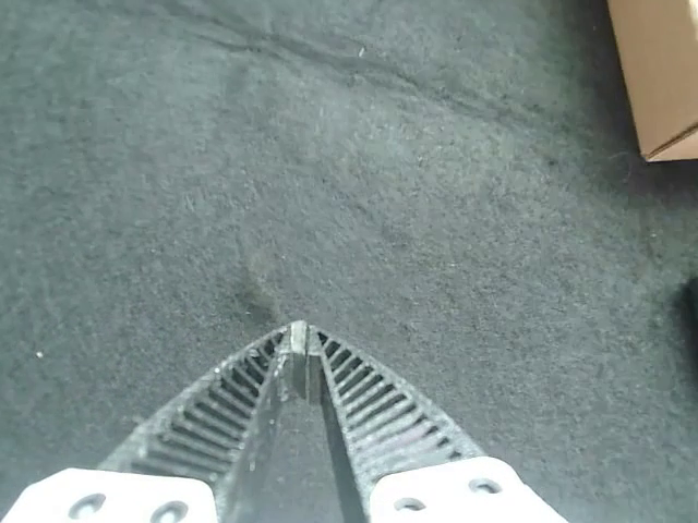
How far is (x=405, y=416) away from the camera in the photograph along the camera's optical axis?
9.1 centimetres

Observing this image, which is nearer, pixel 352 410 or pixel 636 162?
pixel 352 410

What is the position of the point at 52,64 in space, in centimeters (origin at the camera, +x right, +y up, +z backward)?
(-9.8, 6.5, -17.1)

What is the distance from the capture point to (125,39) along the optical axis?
17.8 centimetres

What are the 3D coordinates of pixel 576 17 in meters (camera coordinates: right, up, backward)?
(0.090, 0.089, -0.188)

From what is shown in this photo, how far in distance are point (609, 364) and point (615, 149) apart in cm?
7.6

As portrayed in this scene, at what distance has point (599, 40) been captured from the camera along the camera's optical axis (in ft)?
0.612

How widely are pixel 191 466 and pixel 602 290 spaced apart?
0.142 metres

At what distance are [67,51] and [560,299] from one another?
0.188m

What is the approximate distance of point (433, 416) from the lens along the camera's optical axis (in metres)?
0.091

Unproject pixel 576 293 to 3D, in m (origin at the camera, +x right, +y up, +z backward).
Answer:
(0.079, -0.013, -0.165)

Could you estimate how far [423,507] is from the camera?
0.233 feet

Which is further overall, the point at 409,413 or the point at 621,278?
the point at 621,278

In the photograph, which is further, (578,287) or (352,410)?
(578,287)

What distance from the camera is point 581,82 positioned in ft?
0.602

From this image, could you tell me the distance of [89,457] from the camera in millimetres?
142

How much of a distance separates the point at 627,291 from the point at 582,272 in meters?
0.016

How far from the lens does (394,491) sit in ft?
0.239

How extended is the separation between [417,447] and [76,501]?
0.171 feet

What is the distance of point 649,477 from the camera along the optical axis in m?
0.152

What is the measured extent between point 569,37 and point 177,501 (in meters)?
0.197
